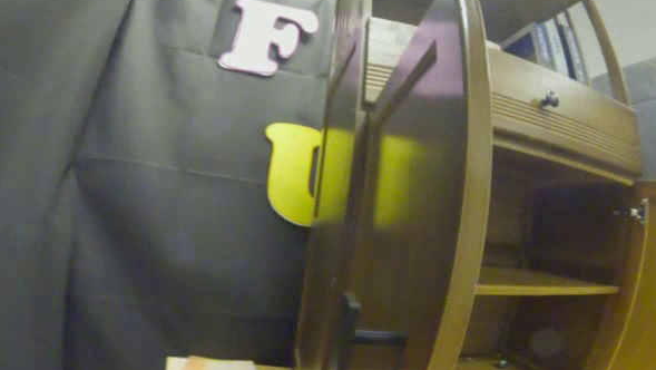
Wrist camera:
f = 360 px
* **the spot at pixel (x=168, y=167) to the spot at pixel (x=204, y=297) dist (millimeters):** 413
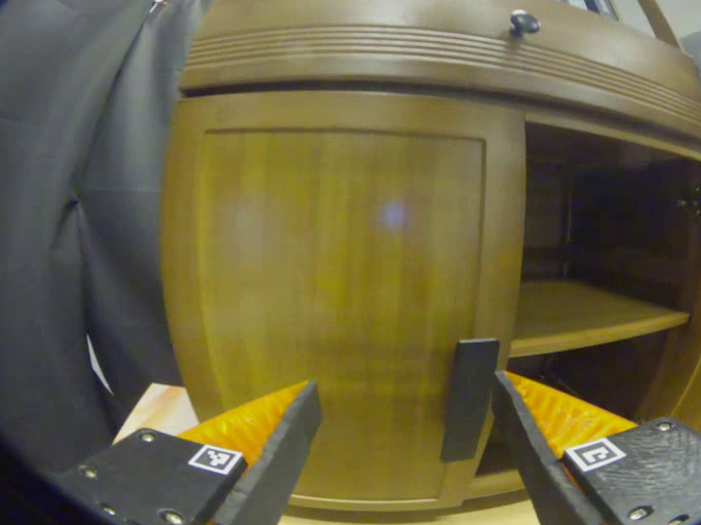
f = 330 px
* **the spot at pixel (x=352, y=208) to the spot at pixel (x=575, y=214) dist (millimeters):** 165
